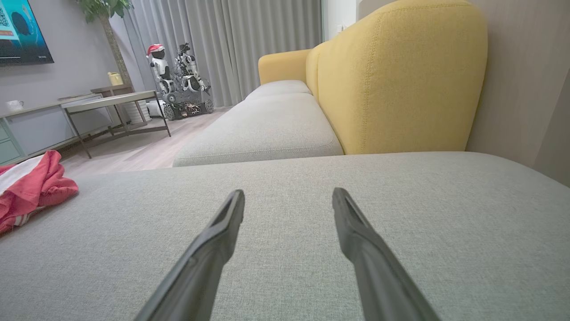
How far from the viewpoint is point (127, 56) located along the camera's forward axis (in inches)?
129.44

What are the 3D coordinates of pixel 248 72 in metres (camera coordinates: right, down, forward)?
(-0.603, -1.748, 3.600)

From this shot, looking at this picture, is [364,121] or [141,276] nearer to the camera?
[141,276]

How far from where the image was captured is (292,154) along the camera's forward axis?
669 mm

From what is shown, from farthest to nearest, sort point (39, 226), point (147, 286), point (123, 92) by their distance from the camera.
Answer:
1. point (123, 92)
2. point (39, 226)
3. point (147, 286)

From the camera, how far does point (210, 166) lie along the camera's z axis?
50.5 cm

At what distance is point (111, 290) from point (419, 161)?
502 mm

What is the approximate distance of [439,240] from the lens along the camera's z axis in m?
0.236

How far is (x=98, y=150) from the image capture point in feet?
7.144

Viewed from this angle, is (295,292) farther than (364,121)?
No

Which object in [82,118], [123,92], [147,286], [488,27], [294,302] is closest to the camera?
[294,302]

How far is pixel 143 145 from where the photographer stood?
7.007 ft

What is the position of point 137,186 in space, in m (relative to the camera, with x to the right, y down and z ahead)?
(-0.298, 0.016, 0.437)

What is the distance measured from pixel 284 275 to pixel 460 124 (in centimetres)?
61.3

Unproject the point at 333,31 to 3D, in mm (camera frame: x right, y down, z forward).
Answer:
(540, -1645, 2437)

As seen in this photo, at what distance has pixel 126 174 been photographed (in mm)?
519

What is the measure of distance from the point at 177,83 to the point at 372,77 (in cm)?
362.0

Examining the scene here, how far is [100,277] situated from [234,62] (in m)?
3.903

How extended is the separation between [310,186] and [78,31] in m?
3.806

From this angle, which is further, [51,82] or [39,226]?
[51,82]

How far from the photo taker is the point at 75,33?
2.485m

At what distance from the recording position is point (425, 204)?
290mm

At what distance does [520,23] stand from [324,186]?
0.554 meters
